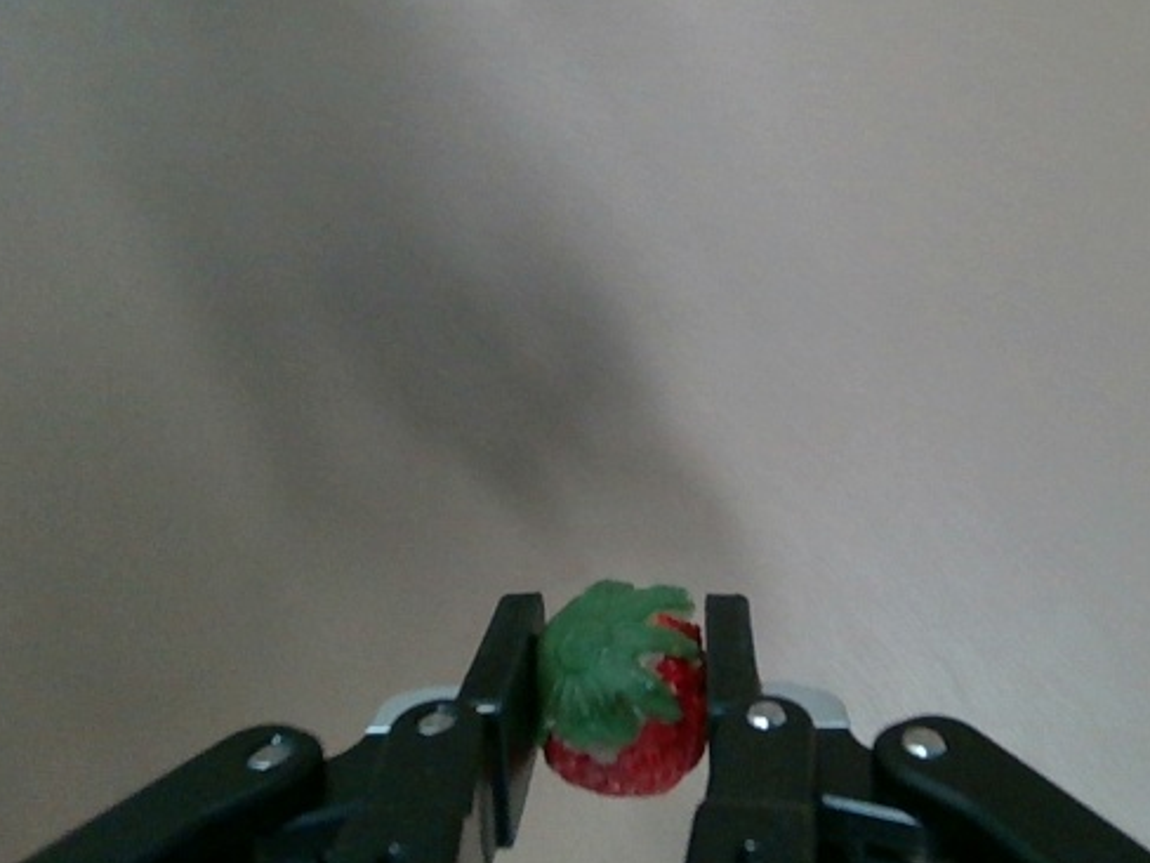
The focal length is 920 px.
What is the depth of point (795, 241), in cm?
26.1
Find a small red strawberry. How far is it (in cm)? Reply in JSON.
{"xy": [618, 654], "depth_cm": 13.6}
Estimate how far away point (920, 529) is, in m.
0.246
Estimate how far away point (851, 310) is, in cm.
25.7
